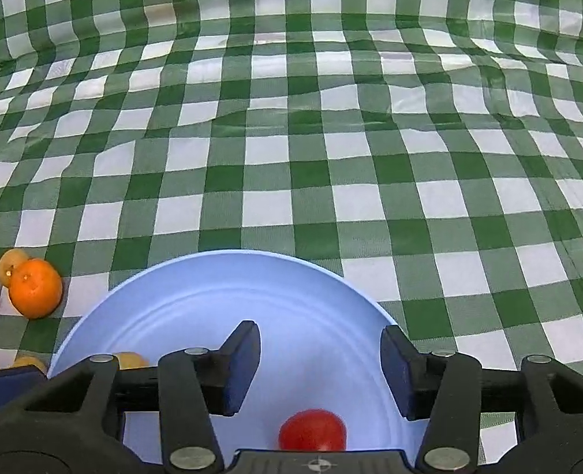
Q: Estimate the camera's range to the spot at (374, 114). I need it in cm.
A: 34 cm, roughly.
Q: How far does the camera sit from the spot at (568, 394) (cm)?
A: Looks like 7 cm.
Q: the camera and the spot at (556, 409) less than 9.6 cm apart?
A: yes
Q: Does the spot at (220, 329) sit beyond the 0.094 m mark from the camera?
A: yes
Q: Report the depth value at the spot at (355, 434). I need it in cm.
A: About 19 cm.
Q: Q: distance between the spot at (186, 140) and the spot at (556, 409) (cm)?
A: roughly 32 cm
